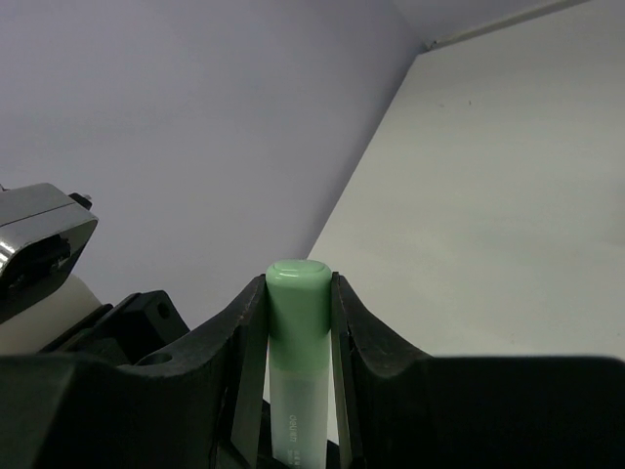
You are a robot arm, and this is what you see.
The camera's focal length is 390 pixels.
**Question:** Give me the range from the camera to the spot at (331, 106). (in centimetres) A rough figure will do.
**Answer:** 66 cm

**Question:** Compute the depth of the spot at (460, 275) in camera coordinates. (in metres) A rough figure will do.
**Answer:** 0.41 m

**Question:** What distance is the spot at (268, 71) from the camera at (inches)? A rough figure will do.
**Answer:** 23 in

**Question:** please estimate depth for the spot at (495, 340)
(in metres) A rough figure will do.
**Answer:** 0.35 m

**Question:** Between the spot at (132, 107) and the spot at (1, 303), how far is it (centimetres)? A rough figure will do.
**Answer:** 45 cm

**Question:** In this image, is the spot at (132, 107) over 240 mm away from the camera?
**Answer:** Yes

